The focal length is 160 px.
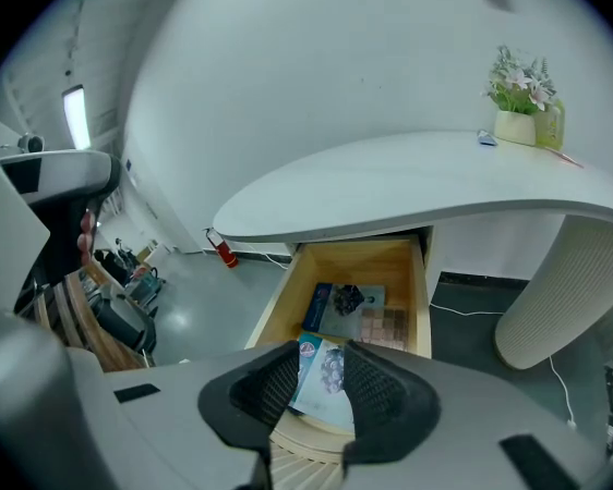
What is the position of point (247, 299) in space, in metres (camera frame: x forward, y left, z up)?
(1.274, 0.492, -0.444)

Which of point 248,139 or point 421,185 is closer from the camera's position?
point 421,185

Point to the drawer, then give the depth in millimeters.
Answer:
(292, 285), 291 millimeters

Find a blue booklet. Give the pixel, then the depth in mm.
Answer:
(320, 303), 330 mm

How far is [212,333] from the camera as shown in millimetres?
1112

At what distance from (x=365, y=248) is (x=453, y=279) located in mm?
862

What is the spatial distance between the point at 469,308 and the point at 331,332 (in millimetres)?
892

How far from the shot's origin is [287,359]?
0.084 meters

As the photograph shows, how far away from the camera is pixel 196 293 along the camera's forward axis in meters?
1.622

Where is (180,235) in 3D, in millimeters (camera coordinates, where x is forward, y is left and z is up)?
(2329, 2019, 182)

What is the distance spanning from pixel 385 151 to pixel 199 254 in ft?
9.449

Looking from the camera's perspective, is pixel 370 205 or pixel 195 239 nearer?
pixel 370 205

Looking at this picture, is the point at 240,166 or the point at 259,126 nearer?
the point at 259,126

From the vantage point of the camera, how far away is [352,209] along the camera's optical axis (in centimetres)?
11.7

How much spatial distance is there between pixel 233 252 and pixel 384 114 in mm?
1772

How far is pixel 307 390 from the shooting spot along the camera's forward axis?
0.194 metres

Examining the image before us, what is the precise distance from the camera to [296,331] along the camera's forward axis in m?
0.288

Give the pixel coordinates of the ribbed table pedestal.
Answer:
(565, 294)

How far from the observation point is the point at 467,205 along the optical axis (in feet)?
0.256

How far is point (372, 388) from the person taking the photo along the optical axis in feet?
0.218

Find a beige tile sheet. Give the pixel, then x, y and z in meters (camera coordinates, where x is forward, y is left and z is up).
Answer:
(385,326), at (0.233, -0.129, -0.132)

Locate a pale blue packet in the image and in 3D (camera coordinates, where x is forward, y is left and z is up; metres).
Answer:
(326,384), at (0.193, -0.027, -0.206)
